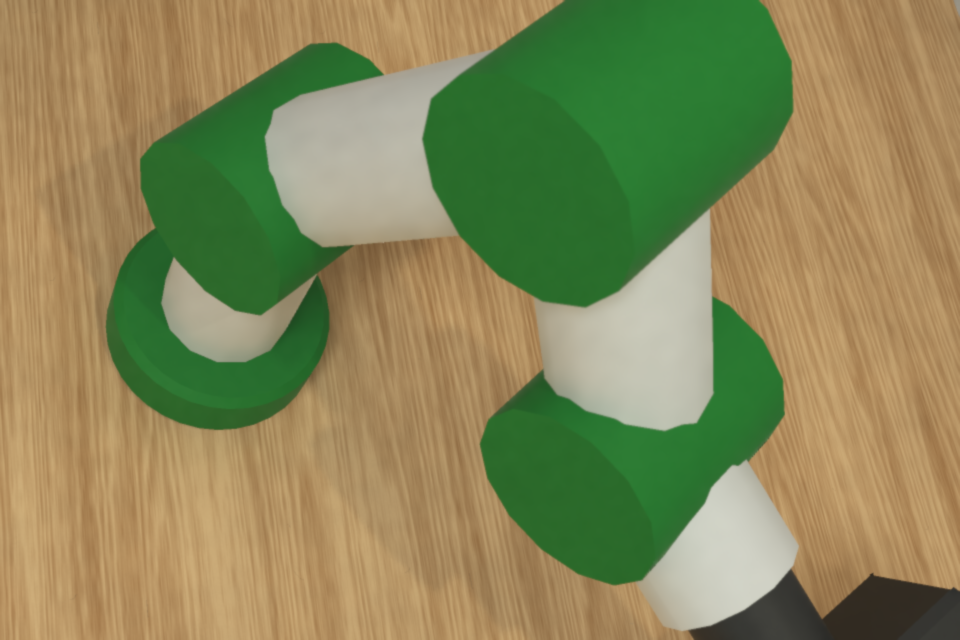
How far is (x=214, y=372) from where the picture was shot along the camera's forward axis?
668 mm

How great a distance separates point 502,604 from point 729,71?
0.36m

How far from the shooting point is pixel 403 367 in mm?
744

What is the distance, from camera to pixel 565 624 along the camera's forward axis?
0.71 m

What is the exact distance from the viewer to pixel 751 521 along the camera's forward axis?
1.718 feet

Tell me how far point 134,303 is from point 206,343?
0.04 m

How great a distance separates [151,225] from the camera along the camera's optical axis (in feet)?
2.39

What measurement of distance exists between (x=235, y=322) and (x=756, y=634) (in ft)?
0.85

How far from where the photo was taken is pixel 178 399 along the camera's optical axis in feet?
2.18

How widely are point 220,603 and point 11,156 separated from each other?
0.808 feet

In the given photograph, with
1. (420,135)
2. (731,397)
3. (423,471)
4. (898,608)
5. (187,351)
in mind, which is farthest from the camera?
(423,471)

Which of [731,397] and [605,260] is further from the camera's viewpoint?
[731,397]

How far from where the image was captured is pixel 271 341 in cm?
67.0

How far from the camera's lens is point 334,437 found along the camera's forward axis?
71.4 cm

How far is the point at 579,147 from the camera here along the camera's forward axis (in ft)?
1.29

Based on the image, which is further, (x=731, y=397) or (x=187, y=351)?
(x=187, y=351)

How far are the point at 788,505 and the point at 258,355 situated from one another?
0.31 m

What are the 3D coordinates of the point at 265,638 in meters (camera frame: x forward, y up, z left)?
(0.659, -0.145, 0.098)

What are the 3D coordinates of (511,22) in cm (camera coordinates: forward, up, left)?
(87.2, 17.9, -1.9)

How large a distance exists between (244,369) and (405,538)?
4.53 inches

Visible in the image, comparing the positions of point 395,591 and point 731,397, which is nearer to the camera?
point 731,397

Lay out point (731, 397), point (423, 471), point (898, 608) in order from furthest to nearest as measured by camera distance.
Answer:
point (423, 471) > point (898, 608) > point (731, 397)

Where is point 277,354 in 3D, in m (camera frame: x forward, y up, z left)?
(0.683, -0.016, 0.096)
